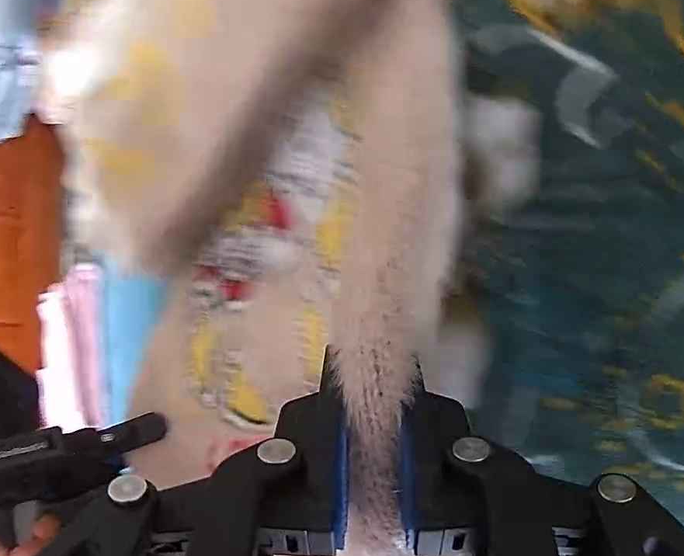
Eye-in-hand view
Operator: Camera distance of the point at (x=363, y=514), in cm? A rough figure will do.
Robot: 10
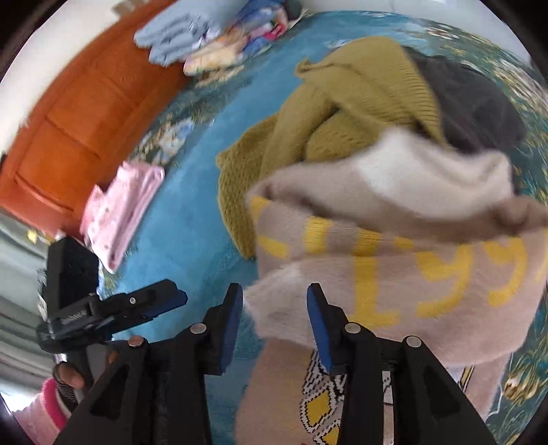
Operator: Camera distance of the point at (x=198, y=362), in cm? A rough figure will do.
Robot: 6
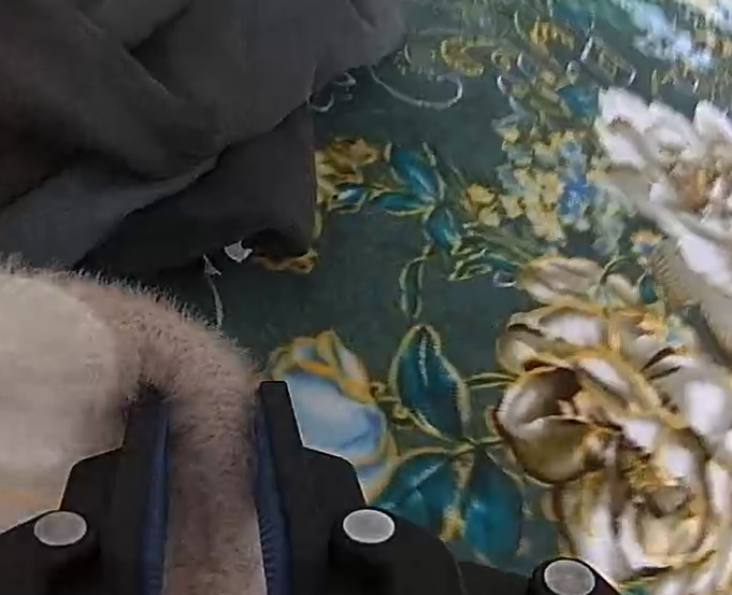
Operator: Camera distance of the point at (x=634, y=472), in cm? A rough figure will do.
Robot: 34
